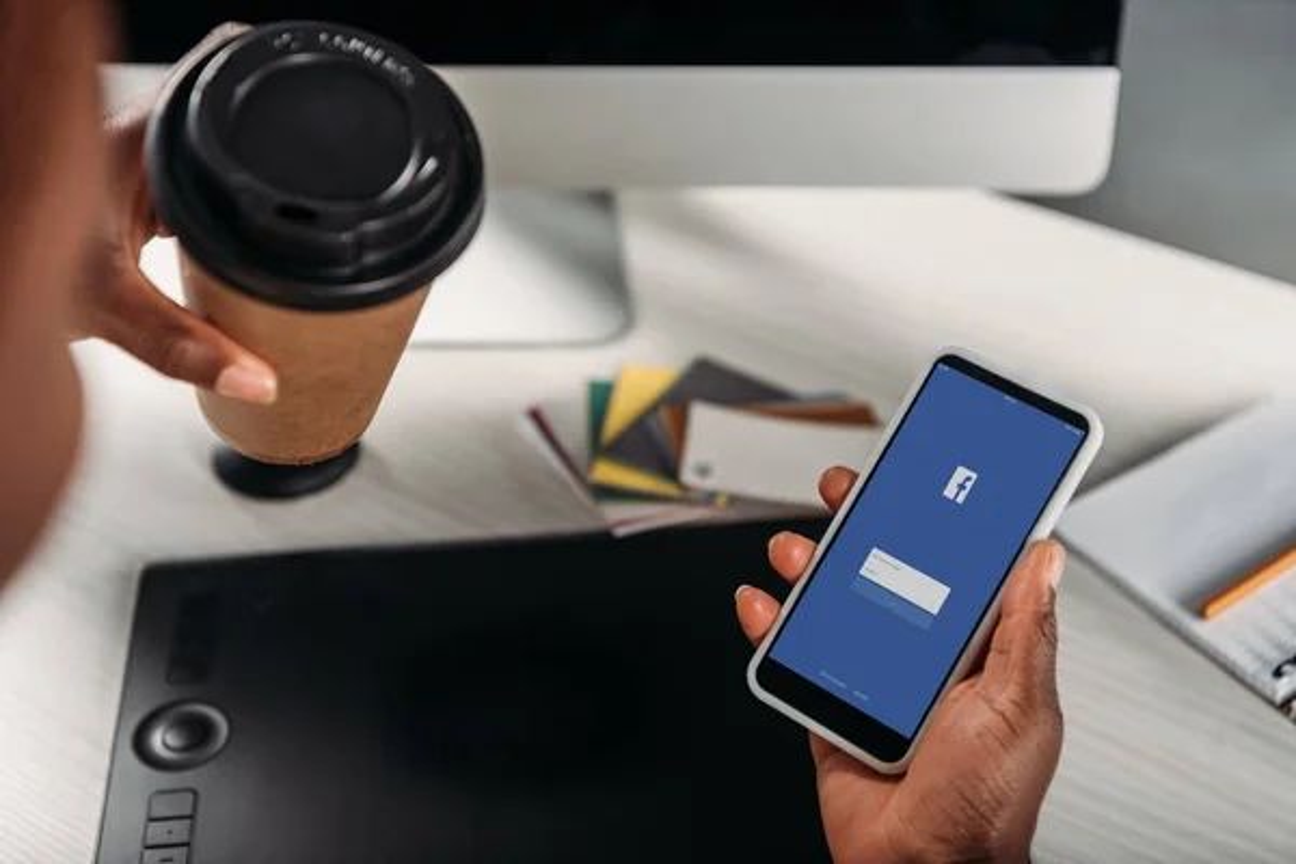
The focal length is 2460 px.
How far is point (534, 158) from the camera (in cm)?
97.6
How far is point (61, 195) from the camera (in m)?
0.566
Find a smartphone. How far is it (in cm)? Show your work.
Pixel: (921, 558)
Edge pixels: (813, 731), (1024, 385)
Apparent size = √((1024 − 813)² + (731 − 385)²) = 405 px
Physical size ≈ 14.3 cm
Depth = focal length × physical size / apparent size = 2460 × 14.3 / 405 = 86.9 cm
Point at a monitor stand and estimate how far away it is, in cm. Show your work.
Pixel: (534, 277)
Edge pixels: (411, 338), (621, 236)
Apparent size = √((621 − 411)² + (338 − 236)²) = 233 px
Physical size ≈ 10.3 cm
Depth = focal length × physical size / apparent size = 2460 × 10.3 / 233 = 108.7 cm
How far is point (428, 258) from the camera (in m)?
0.671
